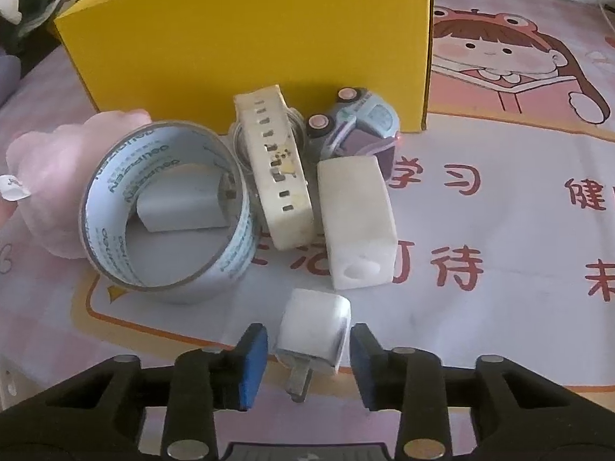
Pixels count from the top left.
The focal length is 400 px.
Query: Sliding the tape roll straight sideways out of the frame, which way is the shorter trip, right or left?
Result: left
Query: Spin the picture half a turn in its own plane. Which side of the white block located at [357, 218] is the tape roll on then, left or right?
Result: right
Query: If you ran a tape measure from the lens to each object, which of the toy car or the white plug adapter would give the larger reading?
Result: the toy car
